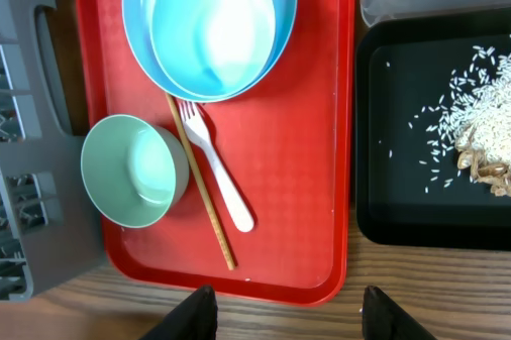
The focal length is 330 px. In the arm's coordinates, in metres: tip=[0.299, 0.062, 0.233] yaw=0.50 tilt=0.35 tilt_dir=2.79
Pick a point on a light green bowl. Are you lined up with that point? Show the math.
Light green bowl: pixel (133, 156)
Spot straight below the gripper: (346, 179)
Error right in the picture ≈ -0.246 m
Error up in the picture ≈ 0.013 m
Picture right, in the arm's axes = (cos(yaw), sin(yaw)) = (cos(0.50), sin(0.50)) = (0.878, 0.479)
Picture up, in the arm's axes = (-sin(yaw), cos(yaw)) = (-0.479, 0.878)
Move = error right × picture right + error up × picture up = -0.246 × (0.878, 0.479) + 0.013 × (-0.479, 0.878) = (-0.222, -0.106) m
Target = tip + move = (0.299, 0.062) + (-0.222, -0.106) = (0.077, -0.044) m
Distance to move = √((-0.222)² + (-0.106)²) = 0.246 m
Lined up (within 0.02 m)? 0.246 ≥ 0.02, so no
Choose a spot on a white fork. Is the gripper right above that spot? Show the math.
White fork: pixel (196, 129)
Spot straight below the gripper: (346, 179)
Error right in the picture ≈ -0.160 m
Error up in the picture ≈ 0.045 m
Picture right, in the arm's axes = (cos(yaw), sin(yaw)) = (cos(0.50), sin(0.50)) = (0.878, 0.479)
Picture up, in the arm's axes = (-sin(yaw), cos(yaw)) = (-0.479, 0.878)
Move = error right × picture right + error up × picture up = -0.160 × (0.878, 0.479) + 0.045 × (-0.479, 0.878) = (-0.162, -0.037) m
Target = tip + move = (0.299, 0.062) + (-0.162, -0.037) = (0.137, 0.025) m
Distance to move = √((-0.162)² + (-0.037)²) = 0.166 m
Lined up (within 0.02 m)? 0.166 ≥ 0.02, so no
